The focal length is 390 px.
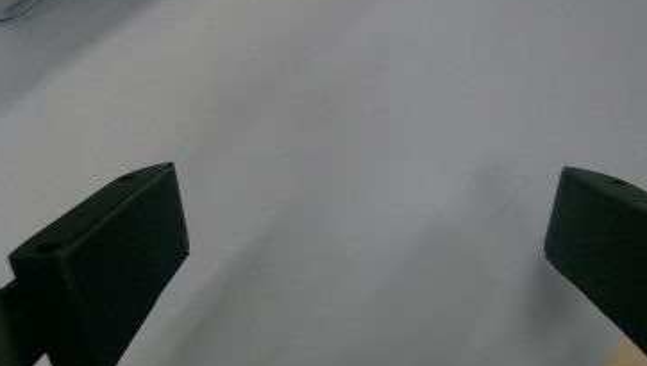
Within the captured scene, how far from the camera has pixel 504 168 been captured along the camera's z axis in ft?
0.41

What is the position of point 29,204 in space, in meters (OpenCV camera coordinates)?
(-0.102, 0.008, 0.138)

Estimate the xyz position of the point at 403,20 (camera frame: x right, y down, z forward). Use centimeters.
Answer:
(3.2, -6.5, 15.5)

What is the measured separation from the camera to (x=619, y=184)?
7.4cm

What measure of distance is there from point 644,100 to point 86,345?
17.4 centimetres

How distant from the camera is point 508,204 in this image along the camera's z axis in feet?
0.39

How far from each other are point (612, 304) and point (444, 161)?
0.220ft

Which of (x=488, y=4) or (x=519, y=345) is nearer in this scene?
(x=519, y=345)

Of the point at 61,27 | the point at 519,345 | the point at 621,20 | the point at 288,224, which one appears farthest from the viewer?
the point at 61,27

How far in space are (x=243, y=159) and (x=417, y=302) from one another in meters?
0.07

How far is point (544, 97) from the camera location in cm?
13.5

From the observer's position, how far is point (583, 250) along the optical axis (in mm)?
75

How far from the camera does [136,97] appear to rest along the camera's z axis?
0.15 meters

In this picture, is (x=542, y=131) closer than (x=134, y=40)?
Yes

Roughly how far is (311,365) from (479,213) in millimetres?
68

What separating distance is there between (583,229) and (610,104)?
8.4 centimetres

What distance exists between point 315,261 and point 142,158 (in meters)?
0.07

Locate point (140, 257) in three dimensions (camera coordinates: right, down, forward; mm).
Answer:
(-36, 15, 78)

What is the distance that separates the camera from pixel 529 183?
0.401 feet

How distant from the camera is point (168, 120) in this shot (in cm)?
14.7

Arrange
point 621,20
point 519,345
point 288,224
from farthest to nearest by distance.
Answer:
1. point 621,20
2. point 288,224
3. point 519,345

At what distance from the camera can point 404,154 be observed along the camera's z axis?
131mm

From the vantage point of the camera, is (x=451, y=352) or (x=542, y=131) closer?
(x=451, y=352)
